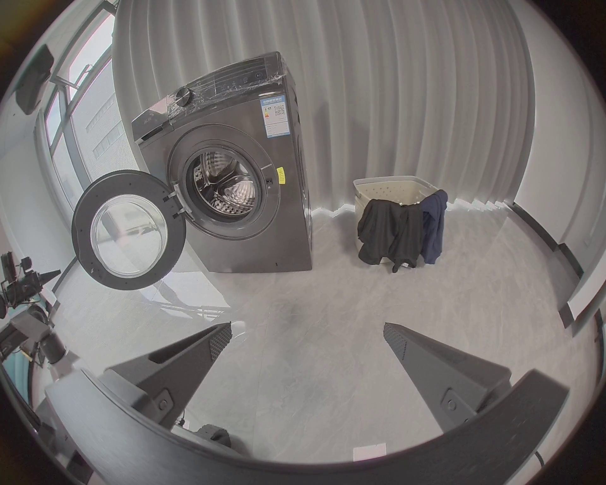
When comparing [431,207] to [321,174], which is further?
[321,174]

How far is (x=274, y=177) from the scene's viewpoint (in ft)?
1.657

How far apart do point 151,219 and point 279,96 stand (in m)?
0.581

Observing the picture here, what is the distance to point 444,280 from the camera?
0.637 m

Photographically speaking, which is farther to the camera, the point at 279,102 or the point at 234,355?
the point at 234,355

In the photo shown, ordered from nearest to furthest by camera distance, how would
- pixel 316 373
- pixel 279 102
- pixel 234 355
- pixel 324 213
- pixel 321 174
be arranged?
pixel 279 102
pixel 316 373
pixel 234 355
pixel 321 174
pixel 324 213

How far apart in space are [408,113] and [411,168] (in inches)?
14.60

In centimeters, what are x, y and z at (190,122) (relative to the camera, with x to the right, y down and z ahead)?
(-34.4, -36.6, 37.2)

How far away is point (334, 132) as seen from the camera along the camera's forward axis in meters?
0.836

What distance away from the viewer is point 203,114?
360 mm

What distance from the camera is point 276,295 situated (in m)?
0.730

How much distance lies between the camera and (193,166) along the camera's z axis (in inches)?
19.79

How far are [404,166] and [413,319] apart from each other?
952 millimetres

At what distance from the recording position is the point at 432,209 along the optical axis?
533 mm

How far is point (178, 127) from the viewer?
37.5 centimetres

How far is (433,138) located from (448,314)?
106.2cm

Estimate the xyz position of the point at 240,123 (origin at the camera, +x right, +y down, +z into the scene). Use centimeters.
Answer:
(-18.0, -33.9, 38.9)

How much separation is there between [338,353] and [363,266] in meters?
0.433

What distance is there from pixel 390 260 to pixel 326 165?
2.233ft

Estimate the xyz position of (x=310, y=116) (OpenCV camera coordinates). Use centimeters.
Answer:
(4.2, -74.8, 83.4)

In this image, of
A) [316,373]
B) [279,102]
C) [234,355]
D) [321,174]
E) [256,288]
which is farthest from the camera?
[321,174]

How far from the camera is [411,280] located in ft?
2.225
